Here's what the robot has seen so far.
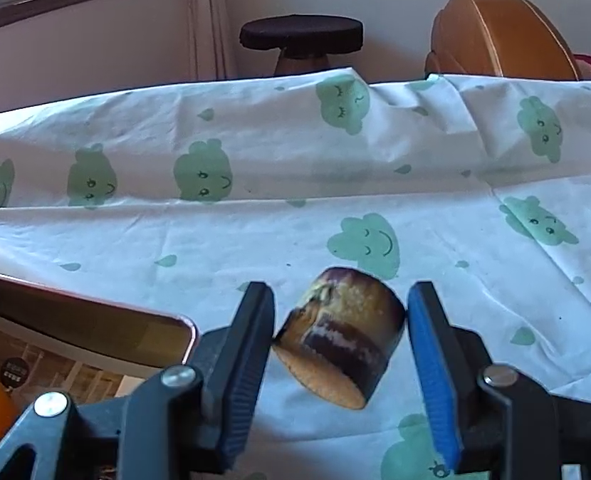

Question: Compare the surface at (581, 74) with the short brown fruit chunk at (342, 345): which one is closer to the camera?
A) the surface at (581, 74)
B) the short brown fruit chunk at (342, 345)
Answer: B

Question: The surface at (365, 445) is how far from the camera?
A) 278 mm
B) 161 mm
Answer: B

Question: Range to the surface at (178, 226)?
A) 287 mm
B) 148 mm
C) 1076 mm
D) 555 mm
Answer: A

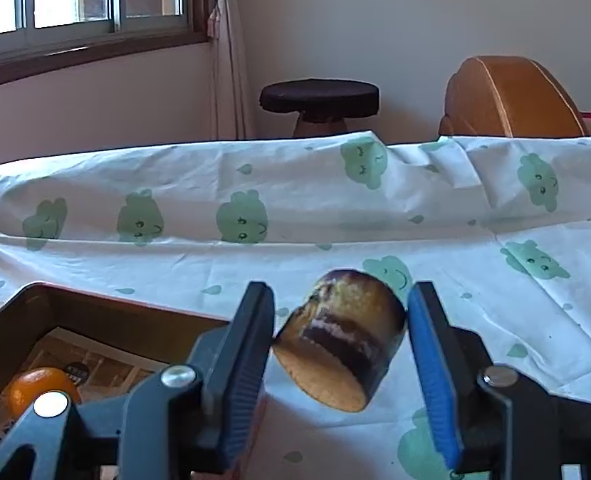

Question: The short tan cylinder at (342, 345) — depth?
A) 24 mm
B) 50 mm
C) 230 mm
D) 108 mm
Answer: D

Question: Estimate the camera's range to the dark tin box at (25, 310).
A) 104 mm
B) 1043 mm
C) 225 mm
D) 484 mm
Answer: C

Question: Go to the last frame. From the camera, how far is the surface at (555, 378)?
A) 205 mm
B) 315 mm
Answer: A

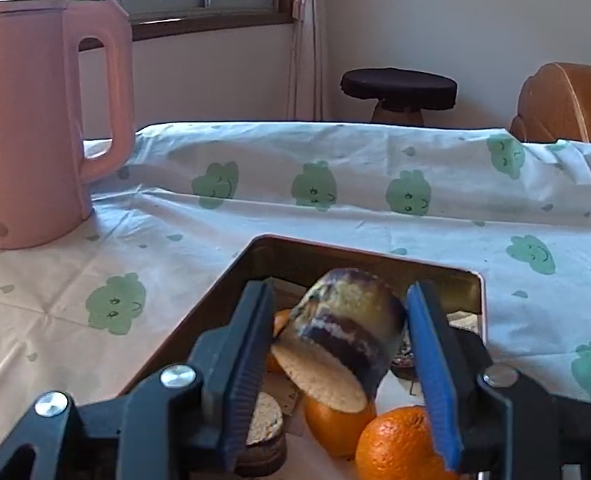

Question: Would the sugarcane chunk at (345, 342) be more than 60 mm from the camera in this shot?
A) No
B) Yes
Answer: B

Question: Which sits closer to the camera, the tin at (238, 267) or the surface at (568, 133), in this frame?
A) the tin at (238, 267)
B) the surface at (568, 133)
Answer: A

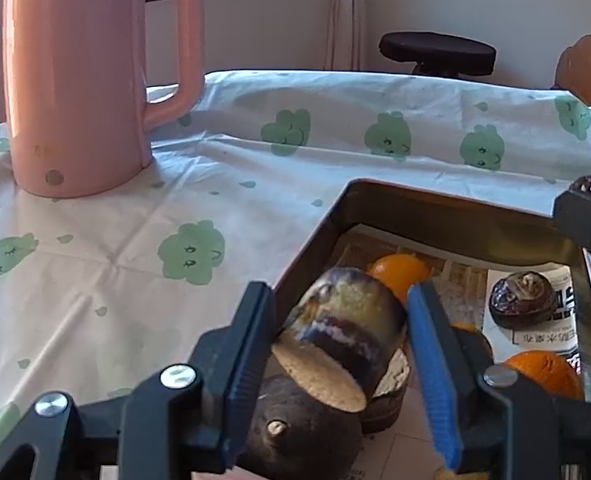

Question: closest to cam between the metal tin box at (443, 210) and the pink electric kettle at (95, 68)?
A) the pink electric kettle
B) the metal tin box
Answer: B

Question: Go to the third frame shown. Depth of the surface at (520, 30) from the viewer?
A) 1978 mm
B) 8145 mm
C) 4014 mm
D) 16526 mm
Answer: A

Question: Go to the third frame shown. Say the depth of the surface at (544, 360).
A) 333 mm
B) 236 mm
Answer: B

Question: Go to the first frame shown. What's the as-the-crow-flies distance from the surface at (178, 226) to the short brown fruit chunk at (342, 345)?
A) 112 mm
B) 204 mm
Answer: B

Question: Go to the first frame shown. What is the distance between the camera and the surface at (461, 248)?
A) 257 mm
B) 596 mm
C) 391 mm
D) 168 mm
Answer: A

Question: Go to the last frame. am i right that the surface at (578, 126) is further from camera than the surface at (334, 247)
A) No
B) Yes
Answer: B

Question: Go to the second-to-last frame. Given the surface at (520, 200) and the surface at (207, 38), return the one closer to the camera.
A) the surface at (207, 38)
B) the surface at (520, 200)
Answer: B

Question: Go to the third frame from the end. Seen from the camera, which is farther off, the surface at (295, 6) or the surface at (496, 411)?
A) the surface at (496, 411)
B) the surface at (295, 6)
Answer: B

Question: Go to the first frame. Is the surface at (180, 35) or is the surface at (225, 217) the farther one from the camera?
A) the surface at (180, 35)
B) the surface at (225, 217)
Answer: A

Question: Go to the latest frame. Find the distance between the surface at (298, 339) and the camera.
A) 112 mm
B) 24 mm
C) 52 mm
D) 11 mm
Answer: A

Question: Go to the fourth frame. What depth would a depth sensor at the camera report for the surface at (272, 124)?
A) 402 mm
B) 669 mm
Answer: A

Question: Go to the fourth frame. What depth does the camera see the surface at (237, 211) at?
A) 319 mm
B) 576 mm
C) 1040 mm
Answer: A

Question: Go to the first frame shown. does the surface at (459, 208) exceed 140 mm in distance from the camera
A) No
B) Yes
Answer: B

